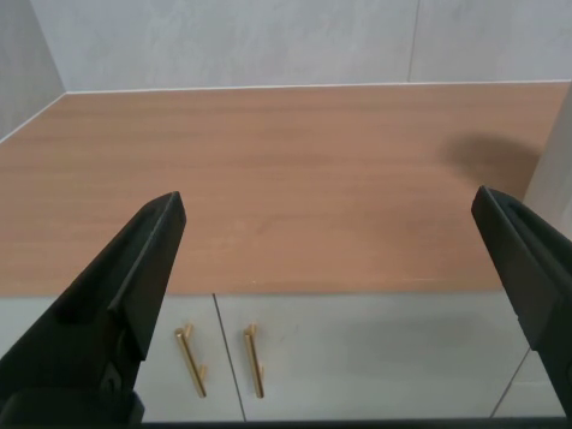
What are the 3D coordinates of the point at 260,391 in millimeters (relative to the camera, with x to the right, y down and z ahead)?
(-36, 252, 556)

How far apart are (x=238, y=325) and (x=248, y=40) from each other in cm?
63.1

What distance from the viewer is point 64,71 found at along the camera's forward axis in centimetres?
91.4

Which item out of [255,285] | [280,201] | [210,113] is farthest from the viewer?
[210,113]

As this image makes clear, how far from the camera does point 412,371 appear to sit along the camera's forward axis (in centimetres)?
55.3

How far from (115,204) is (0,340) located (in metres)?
0.238

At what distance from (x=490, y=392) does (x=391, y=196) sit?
0.352 m

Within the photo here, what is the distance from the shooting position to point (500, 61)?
85.1 centimetres

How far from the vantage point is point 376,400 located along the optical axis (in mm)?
622

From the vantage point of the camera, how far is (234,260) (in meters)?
0.456

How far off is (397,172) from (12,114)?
0.718 m

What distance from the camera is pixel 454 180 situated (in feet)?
1.855

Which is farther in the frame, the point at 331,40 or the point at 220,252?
the point at 331,40

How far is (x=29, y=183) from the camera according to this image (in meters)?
0.623

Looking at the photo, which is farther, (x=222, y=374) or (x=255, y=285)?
(x=222, y=374)

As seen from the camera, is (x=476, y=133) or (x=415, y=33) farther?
(x=415, y=33)

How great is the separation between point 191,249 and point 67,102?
626 millimetres

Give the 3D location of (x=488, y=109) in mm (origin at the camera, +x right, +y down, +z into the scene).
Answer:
(405, -209, 769)

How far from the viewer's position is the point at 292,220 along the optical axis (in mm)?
512

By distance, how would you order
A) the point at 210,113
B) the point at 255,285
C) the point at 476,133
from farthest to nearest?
the point at 210,113, the point at 476,133, the point at 255,285

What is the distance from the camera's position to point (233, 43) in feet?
2.821

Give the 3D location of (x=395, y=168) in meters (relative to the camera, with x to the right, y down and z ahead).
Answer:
(0.170, -0.070, 0.601)

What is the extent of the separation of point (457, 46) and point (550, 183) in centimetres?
52.3
